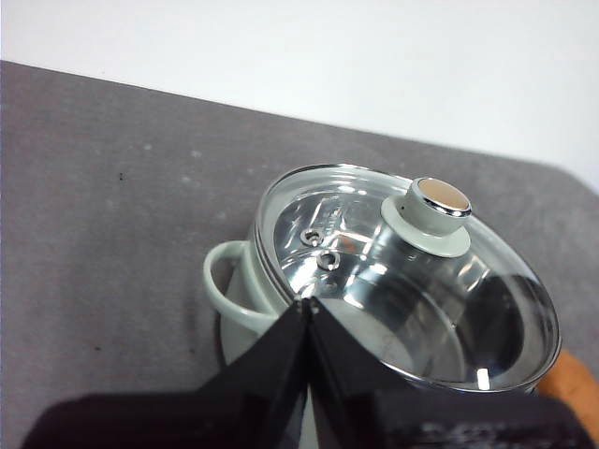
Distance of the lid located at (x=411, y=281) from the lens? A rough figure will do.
approx. 0.41 meters
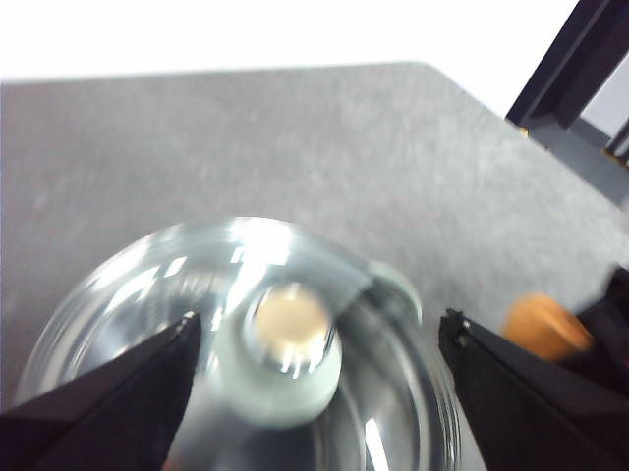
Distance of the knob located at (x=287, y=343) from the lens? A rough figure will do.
approx. 0.22 meters
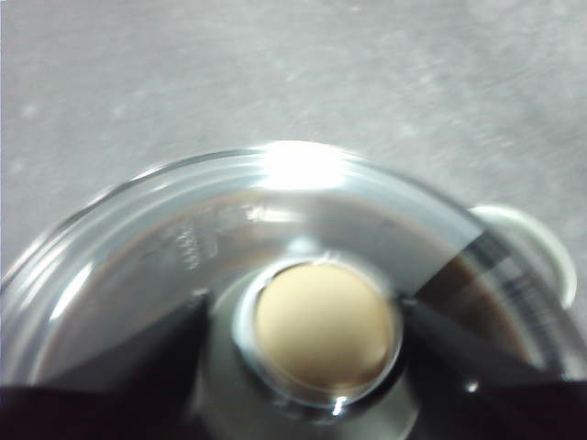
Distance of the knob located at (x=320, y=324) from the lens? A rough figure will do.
approx. 0.11 meters
